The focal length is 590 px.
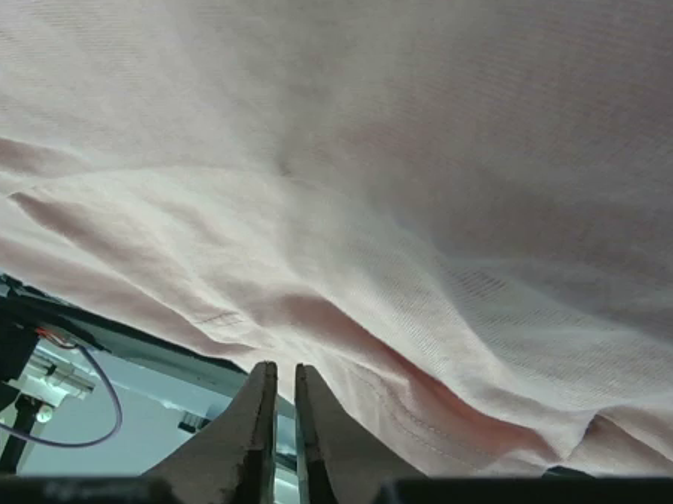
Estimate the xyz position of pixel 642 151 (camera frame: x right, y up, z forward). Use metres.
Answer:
(0.033, 0.011, 0.066)

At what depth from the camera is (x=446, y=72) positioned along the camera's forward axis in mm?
75

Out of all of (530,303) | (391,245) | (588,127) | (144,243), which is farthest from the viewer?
(144,243)

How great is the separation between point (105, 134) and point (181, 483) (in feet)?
0.288

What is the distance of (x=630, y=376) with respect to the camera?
10.9 centimetres

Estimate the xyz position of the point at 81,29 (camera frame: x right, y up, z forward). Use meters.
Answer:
(-0.044, 0.039, 0.100)

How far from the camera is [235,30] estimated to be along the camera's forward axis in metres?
0.087

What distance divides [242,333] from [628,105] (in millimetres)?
203

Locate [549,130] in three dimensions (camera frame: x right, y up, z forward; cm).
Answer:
(2.4, 1.4, 7.0)

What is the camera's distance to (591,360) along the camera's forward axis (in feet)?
0.363

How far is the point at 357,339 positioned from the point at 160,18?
0.124 metres

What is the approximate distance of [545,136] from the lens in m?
0.071

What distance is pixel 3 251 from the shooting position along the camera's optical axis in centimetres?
30.7

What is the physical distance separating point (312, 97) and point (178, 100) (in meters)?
0.031

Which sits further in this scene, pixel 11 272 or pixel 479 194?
pixel 11 272

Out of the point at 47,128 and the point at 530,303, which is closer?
the point at 530,303

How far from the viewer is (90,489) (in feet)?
0.105

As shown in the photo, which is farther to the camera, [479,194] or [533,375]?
[533,375]

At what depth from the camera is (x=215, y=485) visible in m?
0.071

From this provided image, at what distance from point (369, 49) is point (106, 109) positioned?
0.066 metres

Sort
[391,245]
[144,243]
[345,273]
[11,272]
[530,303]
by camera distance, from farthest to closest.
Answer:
[11,272] → [144,243] → [345,273] → [391,245] → [530,303]

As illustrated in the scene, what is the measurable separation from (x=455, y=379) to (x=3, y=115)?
137 mm

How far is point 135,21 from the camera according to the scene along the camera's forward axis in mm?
95
